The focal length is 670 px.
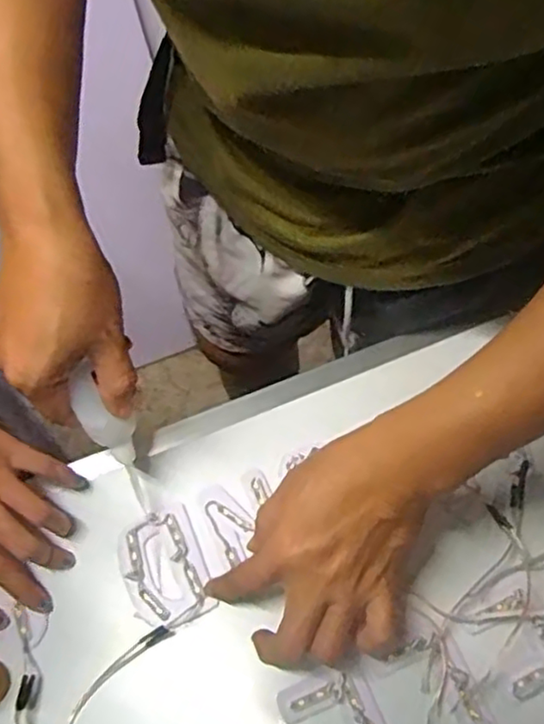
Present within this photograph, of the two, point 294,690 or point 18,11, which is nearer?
point 18,11

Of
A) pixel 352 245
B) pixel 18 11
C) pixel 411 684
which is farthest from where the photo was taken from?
pixel 352 245

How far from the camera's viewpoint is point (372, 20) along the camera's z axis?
26.3cm

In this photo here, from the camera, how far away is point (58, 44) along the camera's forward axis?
14.73 inches

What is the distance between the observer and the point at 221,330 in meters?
0.720

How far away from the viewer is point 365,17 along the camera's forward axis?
263mm

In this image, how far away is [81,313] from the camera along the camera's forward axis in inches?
15.27

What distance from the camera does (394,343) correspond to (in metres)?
0.554

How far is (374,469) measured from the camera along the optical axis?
0.386 m

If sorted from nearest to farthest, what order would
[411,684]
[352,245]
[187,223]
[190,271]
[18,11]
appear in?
[18,11] → [411,684] → [352,245] → [187,223] → [190,271]

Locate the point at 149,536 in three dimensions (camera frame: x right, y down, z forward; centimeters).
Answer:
(-8.8, 12.7, 47.8)

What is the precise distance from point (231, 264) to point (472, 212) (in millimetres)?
224

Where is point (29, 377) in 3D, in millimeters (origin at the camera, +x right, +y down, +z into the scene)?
(-138, 9, 387)

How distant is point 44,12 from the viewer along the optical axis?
365 millimetres

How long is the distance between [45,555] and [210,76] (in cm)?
32.1

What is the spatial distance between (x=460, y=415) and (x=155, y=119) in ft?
1.163

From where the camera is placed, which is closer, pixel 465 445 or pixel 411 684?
pixel 465 445

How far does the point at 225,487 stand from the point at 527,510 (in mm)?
221

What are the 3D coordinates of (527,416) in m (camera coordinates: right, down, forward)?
(0.137, 0.030, 0.355)

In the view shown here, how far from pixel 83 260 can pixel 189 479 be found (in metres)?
0.192

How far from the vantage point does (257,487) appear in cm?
49.2

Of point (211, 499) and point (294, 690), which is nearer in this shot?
point (294, 690)

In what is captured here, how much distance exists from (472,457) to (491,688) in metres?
0.170
